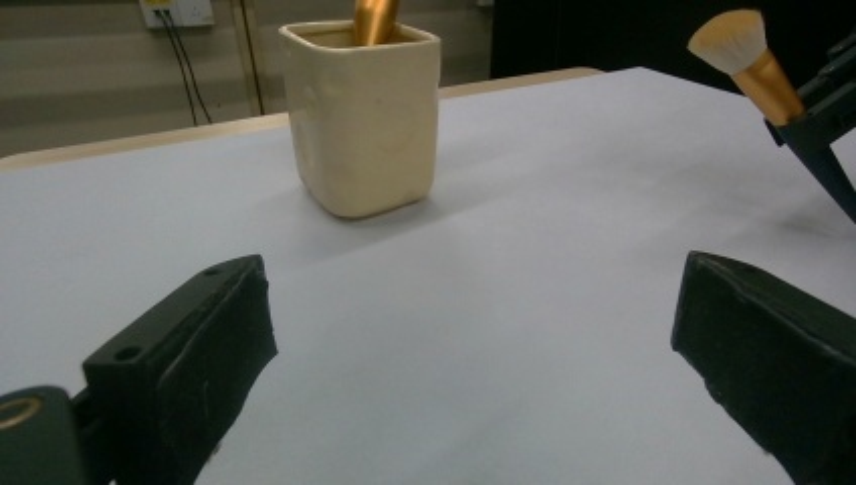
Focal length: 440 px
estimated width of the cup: 0.096 meters.
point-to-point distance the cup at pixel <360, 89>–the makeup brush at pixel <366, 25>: 0.069 meters.
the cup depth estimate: 0.240 meters.
